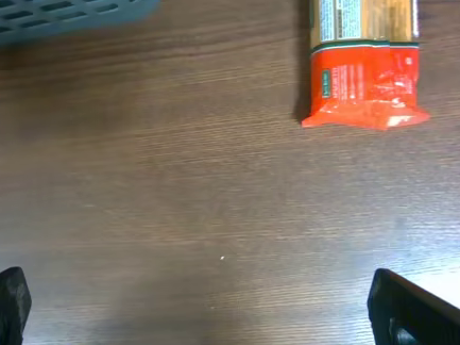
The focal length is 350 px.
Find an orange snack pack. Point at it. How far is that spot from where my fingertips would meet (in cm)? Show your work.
Where the fingertips would meet: pixel (199, 286), depth ≈ 9.5 cm
Orange snack pack: pixel (364, 25), depth ≈ 28.2 cm
Forward = object depth - fingertip depth = 28.2 - 9.5 = 18.7 cm
Right of the fingertips ≈ 13.6 cm
Down from the fingertips ≈ -14.5 cm
Straight-line distance = √(forward² + right² + down²) = √(18.7² + 13.6² + (-14.5)²) = 27.3 cm
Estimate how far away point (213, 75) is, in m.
0.335
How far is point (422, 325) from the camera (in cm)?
7.3
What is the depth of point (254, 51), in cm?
33.0
